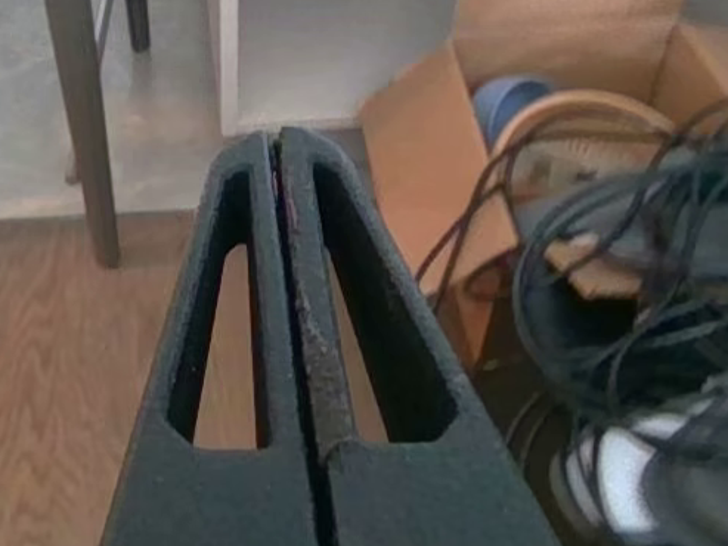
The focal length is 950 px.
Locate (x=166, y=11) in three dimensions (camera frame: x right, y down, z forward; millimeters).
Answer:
(-288, -382, 1337)

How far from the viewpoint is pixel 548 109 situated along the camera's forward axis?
93.7 centimetres

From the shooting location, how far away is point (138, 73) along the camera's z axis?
4.067ft

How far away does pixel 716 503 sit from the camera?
56.8cm

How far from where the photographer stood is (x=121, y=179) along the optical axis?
1106mm

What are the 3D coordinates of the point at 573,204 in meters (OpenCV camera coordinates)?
(0.170, -0.059, 0.830)

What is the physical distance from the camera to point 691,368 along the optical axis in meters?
0.63

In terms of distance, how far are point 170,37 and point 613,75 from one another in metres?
0.60

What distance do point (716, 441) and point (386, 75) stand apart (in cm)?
63.0

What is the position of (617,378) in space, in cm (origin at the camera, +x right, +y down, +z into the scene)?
(15.1, 6.3, 62.1)

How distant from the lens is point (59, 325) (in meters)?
0.96

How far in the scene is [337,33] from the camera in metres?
1.13

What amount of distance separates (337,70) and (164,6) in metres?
0.39

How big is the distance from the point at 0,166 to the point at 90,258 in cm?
19.7

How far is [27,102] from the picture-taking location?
1178mm

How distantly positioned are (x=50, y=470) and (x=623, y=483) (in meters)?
0.51

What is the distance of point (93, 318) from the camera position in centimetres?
96.7
